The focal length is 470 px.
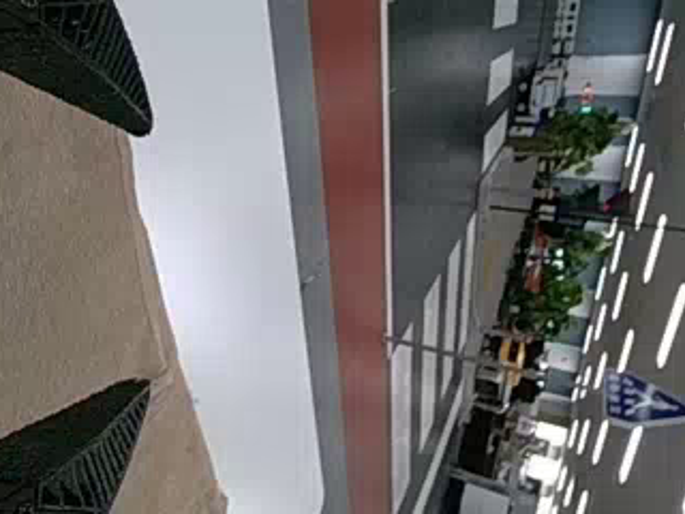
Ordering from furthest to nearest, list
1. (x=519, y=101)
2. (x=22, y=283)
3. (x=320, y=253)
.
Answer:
(x=519, y=101)
(x=320, y=253)
(x=22, y=283)

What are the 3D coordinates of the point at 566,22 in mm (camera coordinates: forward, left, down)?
(11378, -5530, -5796)

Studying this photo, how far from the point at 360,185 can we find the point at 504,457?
280.51 inches

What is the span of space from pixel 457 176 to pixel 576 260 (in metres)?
6.004

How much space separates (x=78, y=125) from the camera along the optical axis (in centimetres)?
30.6

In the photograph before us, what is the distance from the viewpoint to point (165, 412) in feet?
1.393

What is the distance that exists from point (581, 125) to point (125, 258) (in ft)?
30.196

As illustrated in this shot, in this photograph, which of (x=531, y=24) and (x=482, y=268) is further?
(x=531, y=24)

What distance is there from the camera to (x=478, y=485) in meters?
7.660

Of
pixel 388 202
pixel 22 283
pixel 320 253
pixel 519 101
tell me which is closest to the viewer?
pixel 22 283

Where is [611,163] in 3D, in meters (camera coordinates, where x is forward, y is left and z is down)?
(10.785, -6.269, -2.173)

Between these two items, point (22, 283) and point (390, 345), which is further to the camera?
point (390, 345)

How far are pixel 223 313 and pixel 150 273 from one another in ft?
0.403

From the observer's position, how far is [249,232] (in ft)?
1.662

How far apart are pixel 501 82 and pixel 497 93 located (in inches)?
12.79

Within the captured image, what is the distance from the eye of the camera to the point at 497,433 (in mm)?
8118

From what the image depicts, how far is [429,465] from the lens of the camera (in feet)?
19.662

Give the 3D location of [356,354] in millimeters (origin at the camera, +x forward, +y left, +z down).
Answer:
(3216, -97, 675)

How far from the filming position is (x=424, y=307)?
4650mm

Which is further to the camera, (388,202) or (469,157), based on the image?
(469,157)

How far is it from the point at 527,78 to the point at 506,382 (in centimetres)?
568.9

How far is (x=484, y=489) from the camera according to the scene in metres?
7.687

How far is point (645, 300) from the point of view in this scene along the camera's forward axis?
272.59 inches
